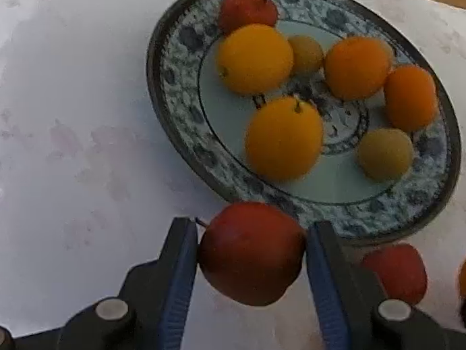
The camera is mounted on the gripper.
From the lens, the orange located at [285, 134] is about sixteen centimetres away.
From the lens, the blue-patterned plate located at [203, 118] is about nineteen centimetres away.
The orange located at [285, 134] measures three centimetres across.
